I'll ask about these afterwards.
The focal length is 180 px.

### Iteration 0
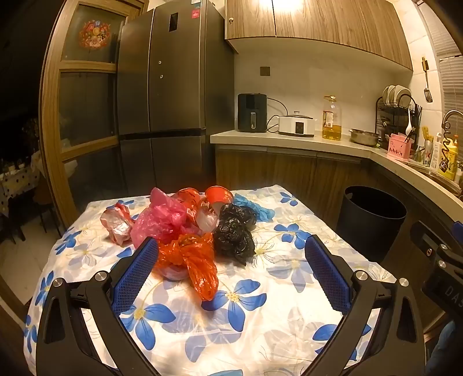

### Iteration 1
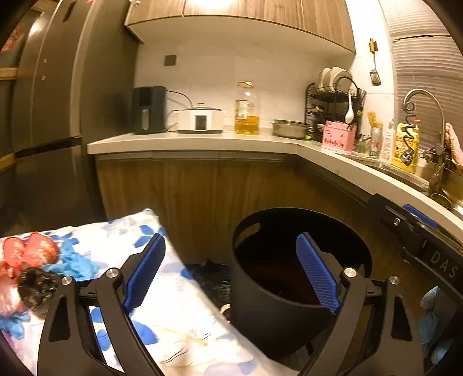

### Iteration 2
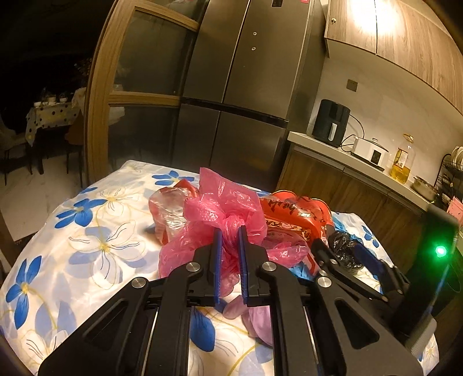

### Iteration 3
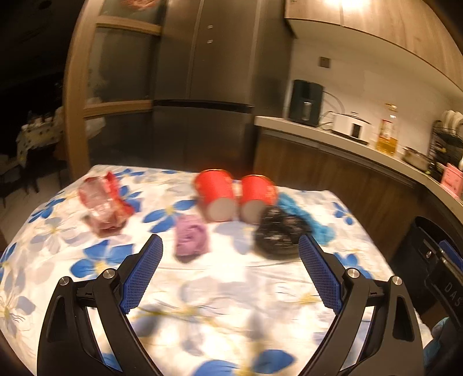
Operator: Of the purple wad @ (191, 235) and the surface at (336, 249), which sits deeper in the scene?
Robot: the surface at (336, 249)
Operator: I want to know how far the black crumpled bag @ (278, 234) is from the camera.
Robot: about 9.0 in
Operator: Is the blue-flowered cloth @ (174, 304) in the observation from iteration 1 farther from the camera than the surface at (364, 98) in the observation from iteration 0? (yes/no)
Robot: no
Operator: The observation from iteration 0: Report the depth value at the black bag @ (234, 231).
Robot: about 12.5 in
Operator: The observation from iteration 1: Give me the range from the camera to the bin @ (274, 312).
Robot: about 6.2 in
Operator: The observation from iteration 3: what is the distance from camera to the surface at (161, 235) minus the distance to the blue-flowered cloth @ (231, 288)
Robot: about 2.4 in
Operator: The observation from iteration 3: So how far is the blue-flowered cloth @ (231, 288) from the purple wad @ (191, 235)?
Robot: about 3.1 in
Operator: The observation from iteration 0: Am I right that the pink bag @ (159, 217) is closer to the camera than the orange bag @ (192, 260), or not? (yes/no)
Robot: no
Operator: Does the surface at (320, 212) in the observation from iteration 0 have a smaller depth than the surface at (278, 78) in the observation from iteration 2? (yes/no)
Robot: no
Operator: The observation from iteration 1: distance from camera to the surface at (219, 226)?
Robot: about 34.5 in
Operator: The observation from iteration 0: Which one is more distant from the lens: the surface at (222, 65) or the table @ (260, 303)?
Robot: the surface at (222, 65)
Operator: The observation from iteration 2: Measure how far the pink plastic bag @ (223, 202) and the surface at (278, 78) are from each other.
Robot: about 32.2 in
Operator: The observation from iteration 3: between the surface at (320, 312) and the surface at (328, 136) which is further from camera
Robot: the surface at (328, 136)
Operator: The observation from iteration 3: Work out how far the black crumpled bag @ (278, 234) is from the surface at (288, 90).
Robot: about 53.1 in
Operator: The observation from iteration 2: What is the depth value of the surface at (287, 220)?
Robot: about 8.3 in
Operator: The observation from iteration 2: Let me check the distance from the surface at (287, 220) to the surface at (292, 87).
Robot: about 28.6 in
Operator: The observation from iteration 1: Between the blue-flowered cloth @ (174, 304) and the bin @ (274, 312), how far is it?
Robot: about 5.6 in
